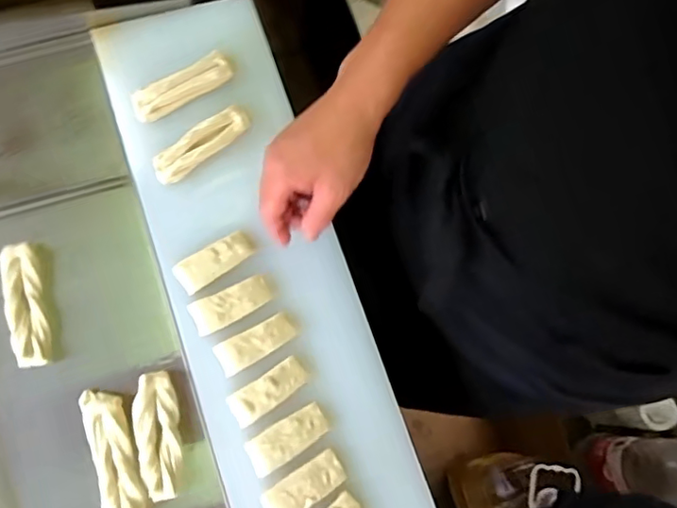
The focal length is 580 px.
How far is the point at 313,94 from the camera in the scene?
5.330ft

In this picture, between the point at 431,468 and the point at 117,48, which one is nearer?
the point at 117,48

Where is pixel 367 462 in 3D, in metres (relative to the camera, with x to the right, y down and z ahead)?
(0.026, 0.206, 0.582)

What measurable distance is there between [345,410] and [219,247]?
21.1cm

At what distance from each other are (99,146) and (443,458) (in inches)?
45.49

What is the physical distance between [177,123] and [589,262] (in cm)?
41.7

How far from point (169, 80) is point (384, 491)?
0.468 meters

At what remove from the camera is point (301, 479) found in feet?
1.710

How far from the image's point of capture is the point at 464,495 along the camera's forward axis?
56.71 inches

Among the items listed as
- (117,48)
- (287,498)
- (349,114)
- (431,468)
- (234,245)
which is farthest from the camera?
(431,468)

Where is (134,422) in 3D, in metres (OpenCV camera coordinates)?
(-0.193, 0.161, 0.523)

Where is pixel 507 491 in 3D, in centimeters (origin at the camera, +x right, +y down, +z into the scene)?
(38.8, 56.2, 144.9)

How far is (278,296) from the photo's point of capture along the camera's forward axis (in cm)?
56.9

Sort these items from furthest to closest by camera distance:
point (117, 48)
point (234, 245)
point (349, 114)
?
1. point (117, 48)
2. point (234, 245)
3. point (349, 114)

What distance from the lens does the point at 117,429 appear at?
505 millimetres

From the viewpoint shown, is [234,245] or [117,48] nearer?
[234,245]

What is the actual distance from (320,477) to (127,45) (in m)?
0.498

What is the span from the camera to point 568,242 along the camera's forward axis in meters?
0.422

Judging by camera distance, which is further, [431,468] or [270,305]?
[431,468]

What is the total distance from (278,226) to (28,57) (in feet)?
1.179

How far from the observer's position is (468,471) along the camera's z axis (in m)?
1.451

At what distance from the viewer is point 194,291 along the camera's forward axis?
55.0 centimetres

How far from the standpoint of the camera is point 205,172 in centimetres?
64.9
